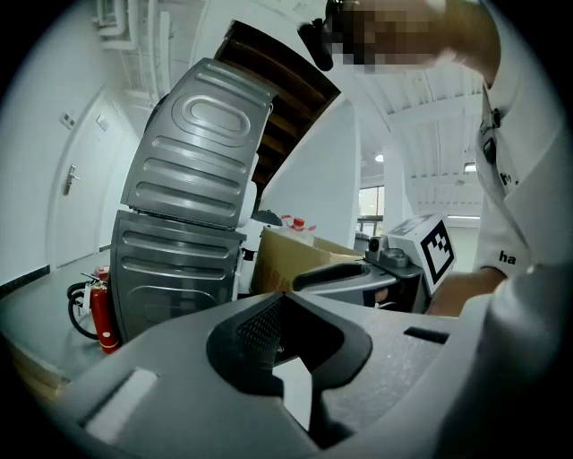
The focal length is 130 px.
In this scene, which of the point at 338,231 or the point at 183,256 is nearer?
the point at 183,256

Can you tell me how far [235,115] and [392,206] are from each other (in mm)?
1848

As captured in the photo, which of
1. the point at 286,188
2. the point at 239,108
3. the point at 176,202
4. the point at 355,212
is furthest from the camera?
the point at 286,188

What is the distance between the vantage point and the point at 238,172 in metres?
0.53

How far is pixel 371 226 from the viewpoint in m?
4.53

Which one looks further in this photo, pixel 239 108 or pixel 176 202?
pixel 239 108

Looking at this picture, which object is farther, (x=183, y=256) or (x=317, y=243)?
(x=317, y=243)

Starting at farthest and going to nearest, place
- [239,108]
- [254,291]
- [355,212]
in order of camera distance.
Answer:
[355,212], [254,291], [239,108]

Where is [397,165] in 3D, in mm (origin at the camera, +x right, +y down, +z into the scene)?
(1495, -848, 1415)

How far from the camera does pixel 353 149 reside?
1064 mm

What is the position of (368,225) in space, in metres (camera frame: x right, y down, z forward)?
(3.062, -0.108, 4.616)

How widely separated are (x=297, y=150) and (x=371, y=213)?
4054mm

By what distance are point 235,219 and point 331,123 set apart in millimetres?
1615

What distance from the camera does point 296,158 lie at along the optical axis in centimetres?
178.9

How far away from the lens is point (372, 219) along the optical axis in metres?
4.44

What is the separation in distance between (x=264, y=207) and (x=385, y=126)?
7.111ft

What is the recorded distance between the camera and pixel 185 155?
1.317ft

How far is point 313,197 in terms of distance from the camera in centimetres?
137.9

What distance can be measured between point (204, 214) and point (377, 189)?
210.18 inches

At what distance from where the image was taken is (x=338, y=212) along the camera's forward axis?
1.10m

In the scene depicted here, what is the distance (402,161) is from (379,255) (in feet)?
7.00

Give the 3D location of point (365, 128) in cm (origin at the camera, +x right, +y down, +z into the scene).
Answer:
(102.8, -130.0, 137.4)

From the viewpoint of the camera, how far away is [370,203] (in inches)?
175.80
